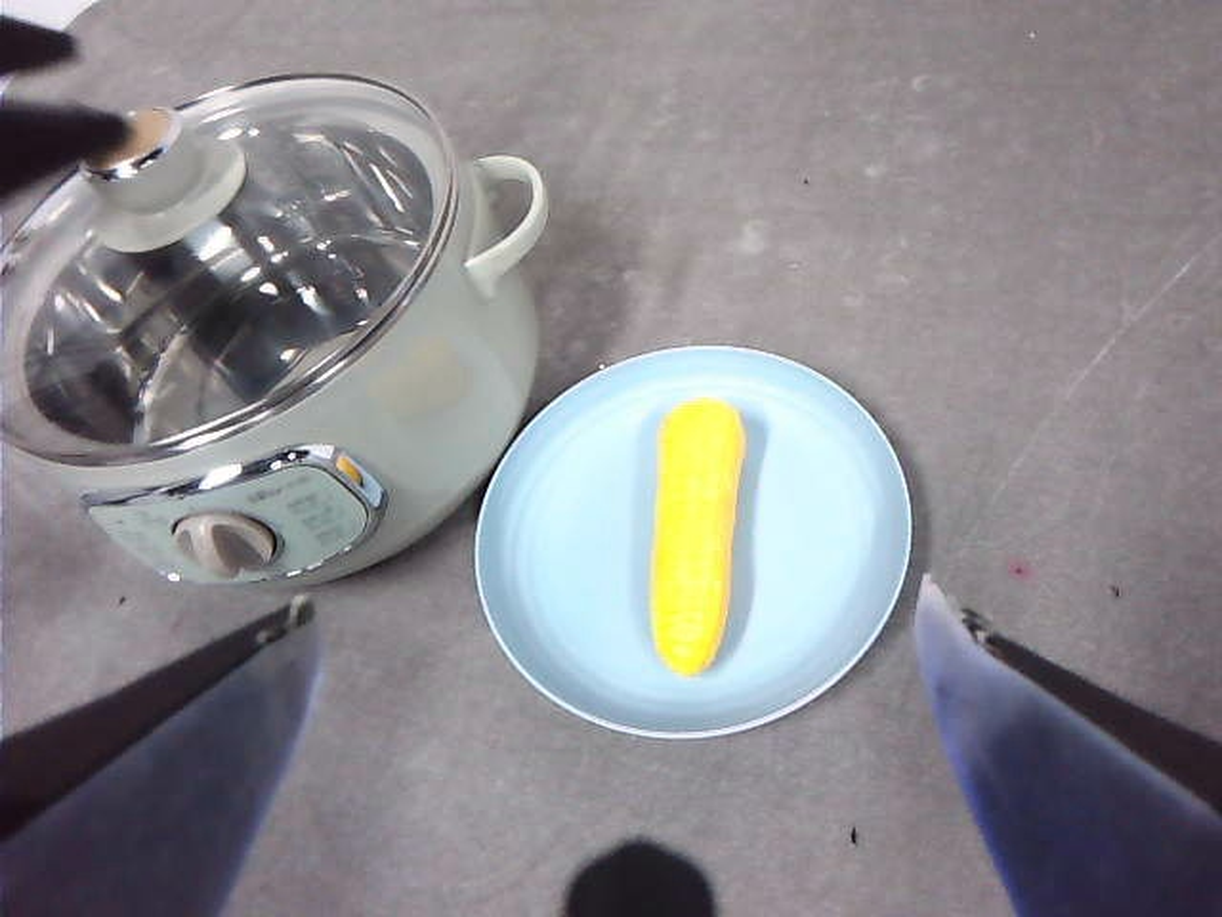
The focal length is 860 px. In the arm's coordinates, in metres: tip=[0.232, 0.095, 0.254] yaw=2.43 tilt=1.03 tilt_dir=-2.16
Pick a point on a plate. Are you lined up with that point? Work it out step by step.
Plate: at (825, 514)
Going straight down, the gripper lands at: (741, 910)
Offset right in the image ≈ 0.052 m
Offset up in the image ≈ 0.161 m
Image right, in the arm's axes = (cos(yaw), sin(yaw)) = (cos(2.43), sin(2.43)) = (-0.757, 0.653)
Image up, in the arm's axes = (-sin(yaw), cos(yaw)) = (-0.653, -0.757)
Move = offset right · image right + offset up · image up = 0.052 · (-0.757, 0.653) + 0.161 · (-0.653, -0.757) = (-0.144, -0.088) m
Target = tip + move = (0.232, 0.095) + (-0.144, -0.088) = (0.088, 0.007) m
Distance to move = √((-0.144)² + (-0.088)²) = 0.169 m
Lined up (within 0.02 m)? 0.169 ≥ 0.02, so no
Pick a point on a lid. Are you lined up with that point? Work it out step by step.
Lid: at (218, 262)
Going straight down, the gripper lands at: (741, 910)
Offset right in the image ≈ -0.256 m
Offset up in the image ≈ 0.310 m
Image right, in the arm's axes = (cos(yaw), sin(yaw)) = (cos(2.43), sin(2.43)) = (-0.757, 0.653)
Image up, in the arm's axes = (-sin(yaw), cos(yaw)) = (-0.653, -0.757)
Move = offset right · image right + offset up · image up = -0.256 · (-0.757, 0.653) + 0.310 · (-0.653, -0.757) = (-0.009, -0.402) m
Target = tip + move = (0.232, 0.095) + (-0.009, -0.402) = (0.223, -0.307) m
Distance to move = √((-0.009)² + (-0.402)²) = 0.402 m
Lined up (within 0.02 m)? 0.402 ≥ 0.02, so no
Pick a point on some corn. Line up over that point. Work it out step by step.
Corn: at (701, 440)
Going straight down, the gripper lands at: (741, 910)
Offset right in the image ≈ -0.001 m
Offset up in the image ≈ 0.187 m
Image right, in the arm's axes = (cos(yaw), sin(yaw)) = (cos(2.43), sin(2.43)) = (-0.757, 0.653)
Image up, in the arm's axes = (-sin(yaw), cos(yaw)) = (-0.653, -0.757)
Move = offset right · image right + offset up · image up = -0.001 · (-0.757, 0.653) + 0.187 · (-0.653, -0.757) = (-0.121, -0.142) m
Target = tip + move = (0.232, 0.095) + (-0.121, -0.142) = (0.111, -0.047) m
Distance to move = √((-0.121)² + (-0.142)²) = 0.187 m
Already lined up (within 0.02 m)? 0.187 ≥ 0.02, so no
